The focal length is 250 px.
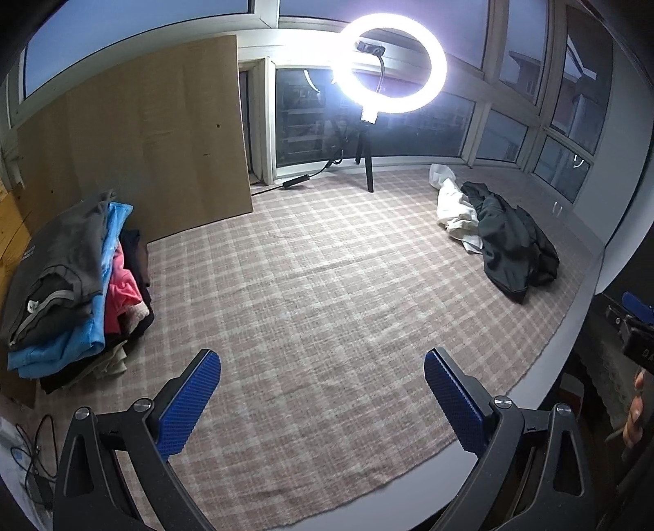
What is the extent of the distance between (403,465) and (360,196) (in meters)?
0.569

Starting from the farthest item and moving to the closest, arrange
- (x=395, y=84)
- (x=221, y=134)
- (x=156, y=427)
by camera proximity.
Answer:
(x=395, y=84) > (x=221, y=134) > (x=156, y=427)

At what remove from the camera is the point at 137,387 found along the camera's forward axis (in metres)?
0.252

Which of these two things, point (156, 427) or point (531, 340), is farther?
point (531, 340)

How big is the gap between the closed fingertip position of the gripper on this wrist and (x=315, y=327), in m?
0.222

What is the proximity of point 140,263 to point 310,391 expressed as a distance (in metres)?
0.345

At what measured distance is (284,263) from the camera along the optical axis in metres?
0.430

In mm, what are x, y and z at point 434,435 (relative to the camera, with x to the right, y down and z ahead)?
(139, 200, 246)

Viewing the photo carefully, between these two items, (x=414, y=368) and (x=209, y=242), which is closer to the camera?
(x=414, y=368)

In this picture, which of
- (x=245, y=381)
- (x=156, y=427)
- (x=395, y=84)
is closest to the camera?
(x=156, y=427)

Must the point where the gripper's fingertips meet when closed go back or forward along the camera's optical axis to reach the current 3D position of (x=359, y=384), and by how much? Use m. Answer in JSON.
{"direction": "forward", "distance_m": 0.165}

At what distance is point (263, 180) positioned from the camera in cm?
61.8

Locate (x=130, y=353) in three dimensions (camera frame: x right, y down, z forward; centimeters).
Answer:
(-29.1, 11.7, 28.3)

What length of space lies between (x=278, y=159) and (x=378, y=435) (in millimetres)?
667

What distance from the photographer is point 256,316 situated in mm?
354

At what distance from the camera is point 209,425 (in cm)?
24.1

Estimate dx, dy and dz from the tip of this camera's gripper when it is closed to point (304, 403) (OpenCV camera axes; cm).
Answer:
(-2.3, 11.8, 14.4)

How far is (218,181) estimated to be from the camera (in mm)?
458

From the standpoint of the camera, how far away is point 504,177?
36.27 inches

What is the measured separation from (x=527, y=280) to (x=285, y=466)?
0.557m

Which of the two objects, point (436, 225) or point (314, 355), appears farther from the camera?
point (436, 225)

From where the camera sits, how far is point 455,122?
77.7 centimetres

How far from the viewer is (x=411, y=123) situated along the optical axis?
717mm

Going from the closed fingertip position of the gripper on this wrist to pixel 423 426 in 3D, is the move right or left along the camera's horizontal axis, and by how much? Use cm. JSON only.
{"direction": "right", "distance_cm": 12.6}

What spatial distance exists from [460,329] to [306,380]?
0.253 metres

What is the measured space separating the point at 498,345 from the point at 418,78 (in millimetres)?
706

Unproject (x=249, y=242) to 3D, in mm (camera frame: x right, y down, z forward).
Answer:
(-141, -63, 460)
